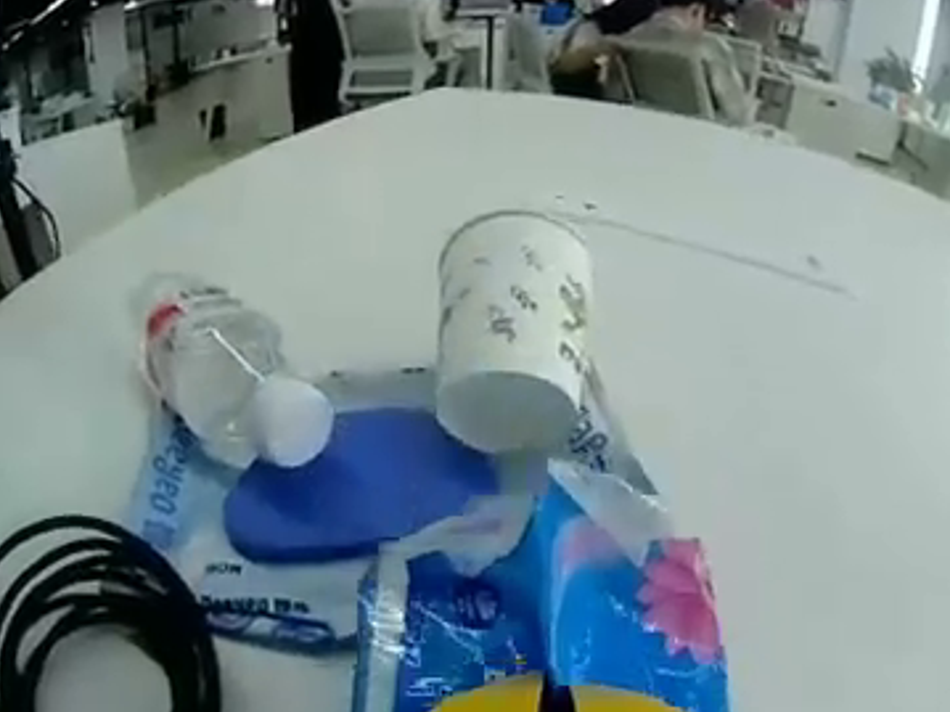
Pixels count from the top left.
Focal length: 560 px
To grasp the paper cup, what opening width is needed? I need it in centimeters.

Something like 5.5 centimetres.

